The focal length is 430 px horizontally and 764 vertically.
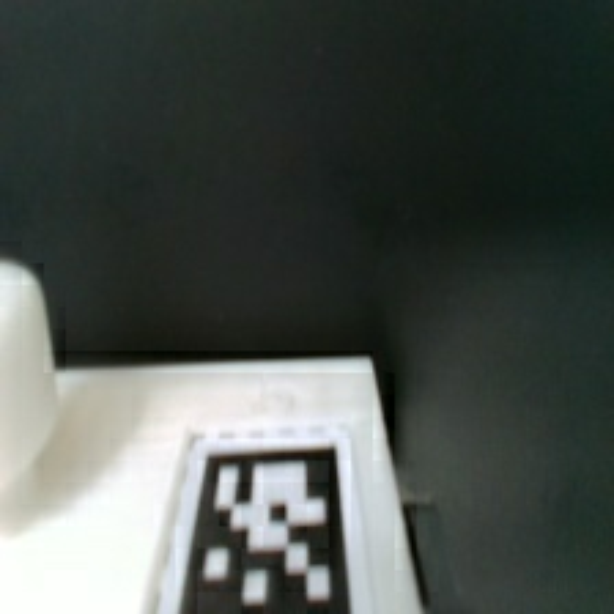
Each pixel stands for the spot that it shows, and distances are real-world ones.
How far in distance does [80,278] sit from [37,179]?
0.039 feet

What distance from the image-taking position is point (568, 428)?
0.093 m

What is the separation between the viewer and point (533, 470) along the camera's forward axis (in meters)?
0.095

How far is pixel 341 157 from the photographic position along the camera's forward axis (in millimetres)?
78

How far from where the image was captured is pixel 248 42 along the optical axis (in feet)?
0.242

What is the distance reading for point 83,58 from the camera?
73mm

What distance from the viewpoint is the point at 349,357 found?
8.7 cm

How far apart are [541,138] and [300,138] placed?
0.044 m

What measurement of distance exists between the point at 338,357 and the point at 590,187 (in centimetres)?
5.1

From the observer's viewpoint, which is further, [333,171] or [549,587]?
[549,587]

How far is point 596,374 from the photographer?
90 mm

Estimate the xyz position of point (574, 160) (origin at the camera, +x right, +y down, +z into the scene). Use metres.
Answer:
(0.049, -0.015, 0.080)

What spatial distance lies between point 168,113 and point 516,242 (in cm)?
6.6

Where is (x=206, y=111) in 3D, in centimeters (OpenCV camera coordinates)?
(-1.8, -1.9, 7.6)

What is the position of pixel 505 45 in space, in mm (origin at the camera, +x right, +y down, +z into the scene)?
(34, -25, 76)

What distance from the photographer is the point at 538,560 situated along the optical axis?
0.327ft

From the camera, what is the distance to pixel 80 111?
0.246ft

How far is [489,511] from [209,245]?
6.8cm

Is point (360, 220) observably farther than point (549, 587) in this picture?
No

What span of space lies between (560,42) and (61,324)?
96 mm
